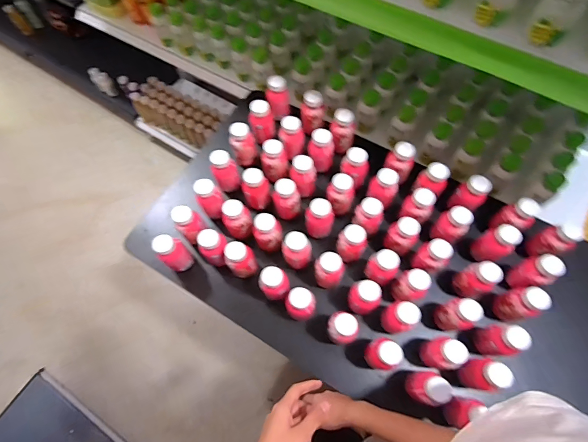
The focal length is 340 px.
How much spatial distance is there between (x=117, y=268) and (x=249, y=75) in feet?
4.180

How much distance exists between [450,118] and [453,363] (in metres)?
0.579

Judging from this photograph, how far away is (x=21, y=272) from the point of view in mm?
1711

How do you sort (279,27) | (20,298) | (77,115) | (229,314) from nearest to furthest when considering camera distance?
1. (229,314)
2. (279,27)
3. (20,298)
4. (77,115)

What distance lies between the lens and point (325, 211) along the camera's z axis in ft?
2.429

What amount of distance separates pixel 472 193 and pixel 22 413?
1.692 meters

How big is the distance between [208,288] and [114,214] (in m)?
1.302

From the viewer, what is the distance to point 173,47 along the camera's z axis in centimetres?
117.8

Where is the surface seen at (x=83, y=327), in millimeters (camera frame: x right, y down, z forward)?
(-1030, 517, 1654)

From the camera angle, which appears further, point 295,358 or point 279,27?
point 279,27

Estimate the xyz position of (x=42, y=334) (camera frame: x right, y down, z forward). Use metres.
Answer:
(-1.203, 0.543, 1.622)

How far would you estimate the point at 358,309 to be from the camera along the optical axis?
0.705m

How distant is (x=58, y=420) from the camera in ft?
4.021

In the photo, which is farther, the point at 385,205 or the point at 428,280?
the point at 385,205

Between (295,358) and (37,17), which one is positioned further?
(37,17)

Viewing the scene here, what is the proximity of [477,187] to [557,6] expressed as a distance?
35.2 centimetres

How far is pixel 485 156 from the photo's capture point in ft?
2.746

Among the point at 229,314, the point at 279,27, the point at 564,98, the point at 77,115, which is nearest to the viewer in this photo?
the point at 564,98

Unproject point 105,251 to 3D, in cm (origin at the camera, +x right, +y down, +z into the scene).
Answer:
(-100.2, 16.3, 180.0)

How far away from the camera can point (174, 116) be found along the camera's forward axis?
5.371ft

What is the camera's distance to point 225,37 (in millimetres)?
1082

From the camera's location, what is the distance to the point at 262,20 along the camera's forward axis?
109.9 centimetres

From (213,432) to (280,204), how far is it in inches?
42.47
